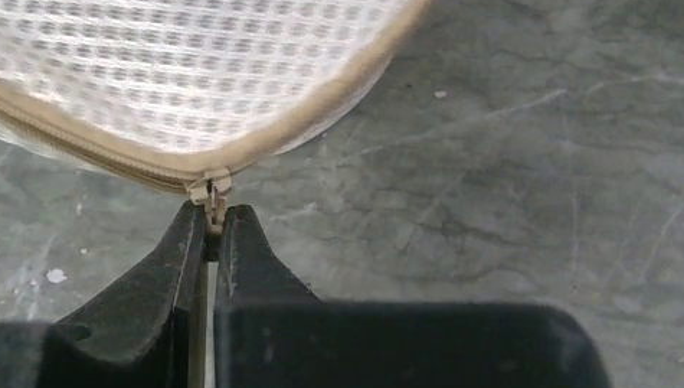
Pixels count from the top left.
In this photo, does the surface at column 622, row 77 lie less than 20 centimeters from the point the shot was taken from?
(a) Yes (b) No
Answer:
(b) No
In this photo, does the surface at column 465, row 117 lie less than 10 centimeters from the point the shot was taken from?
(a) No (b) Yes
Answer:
(a) No
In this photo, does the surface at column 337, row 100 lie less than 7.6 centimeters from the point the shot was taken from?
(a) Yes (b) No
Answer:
(b) No
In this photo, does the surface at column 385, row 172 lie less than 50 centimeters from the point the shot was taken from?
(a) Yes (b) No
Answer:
(a) Yes
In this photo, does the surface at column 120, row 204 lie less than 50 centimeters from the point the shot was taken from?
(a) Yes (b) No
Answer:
(a) Yes
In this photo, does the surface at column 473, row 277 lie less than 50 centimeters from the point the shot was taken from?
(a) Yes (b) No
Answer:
(a) Yes
